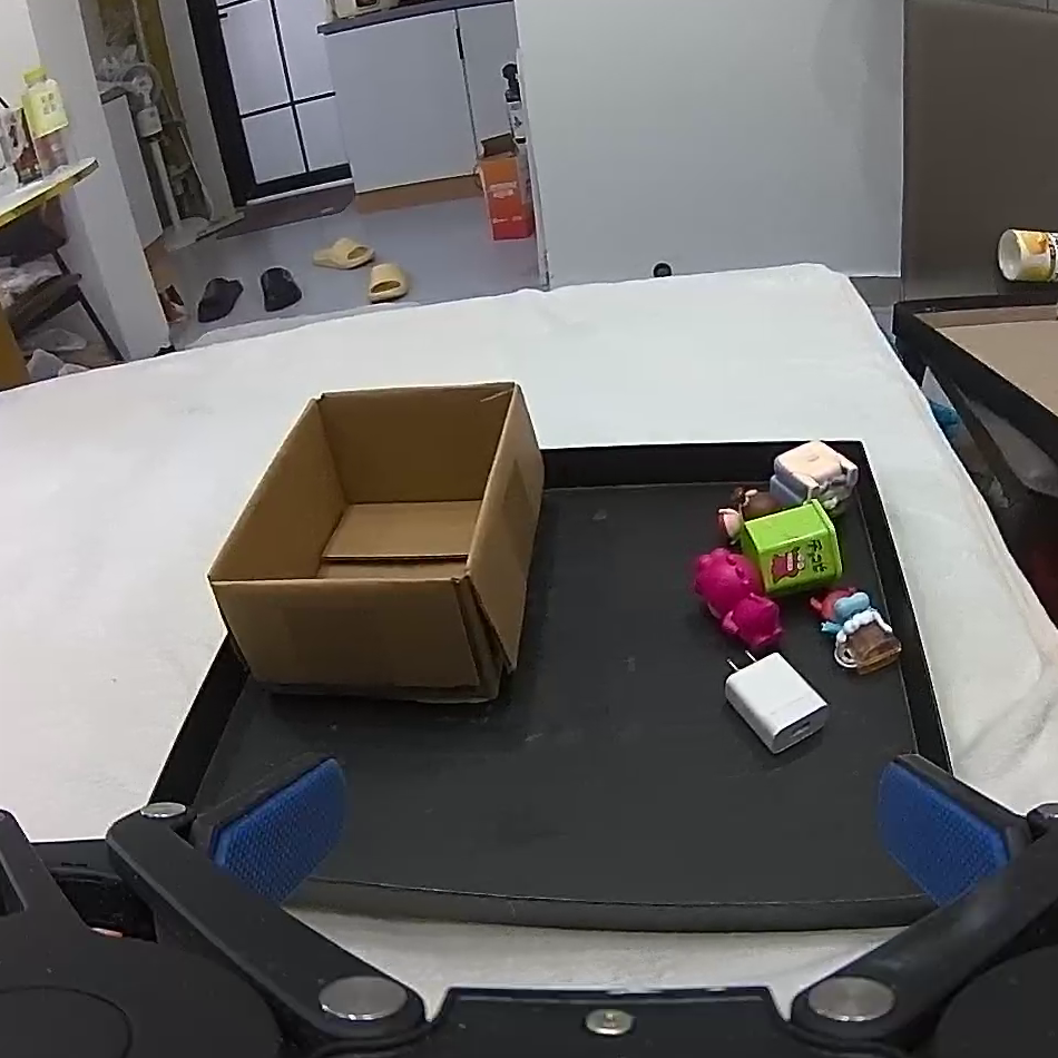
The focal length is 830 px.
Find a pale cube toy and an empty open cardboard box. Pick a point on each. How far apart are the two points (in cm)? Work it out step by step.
Pale cube toy: at (815, 470), depth ≈ 54.4 cm
Empty open cardboard box: at (385, 554), depth ≈ 56.5 cm
Gap across the image ≈ 29.8 cm
Depth gap = 56.5 - 54.4 = 2.1 cm
Distance = √(gap across the image² + depth gap²) = √(29.8² + 2.1²) = 29.9 cm
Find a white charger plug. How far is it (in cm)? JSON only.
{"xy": [774, 708], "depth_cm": 43.1}
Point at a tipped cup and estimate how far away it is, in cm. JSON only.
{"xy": [1038, 257], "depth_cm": 84.5}
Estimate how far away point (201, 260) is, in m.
2.73
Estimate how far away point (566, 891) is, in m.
0.38
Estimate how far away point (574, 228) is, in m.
1.83
